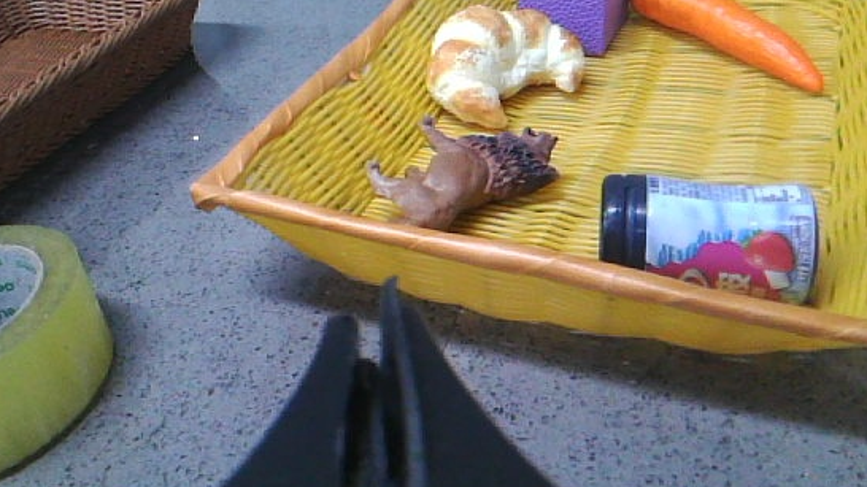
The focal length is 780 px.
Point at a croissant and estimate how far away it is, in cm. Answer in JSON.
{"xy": [494, 57], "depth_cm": 46.8}
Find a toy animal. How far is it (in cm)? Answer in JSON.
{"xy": [462, 178], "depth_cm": 37.8}
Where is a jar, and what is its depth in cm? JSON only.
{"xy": [716, 238], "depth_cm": 30.5}
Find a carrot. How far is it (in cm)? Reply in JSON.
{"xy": [724, 26], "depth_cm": 48.2}
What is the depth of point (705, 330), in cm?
27.9
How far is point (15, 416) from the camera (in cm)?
31.0
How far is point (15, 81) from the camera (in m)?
0.610
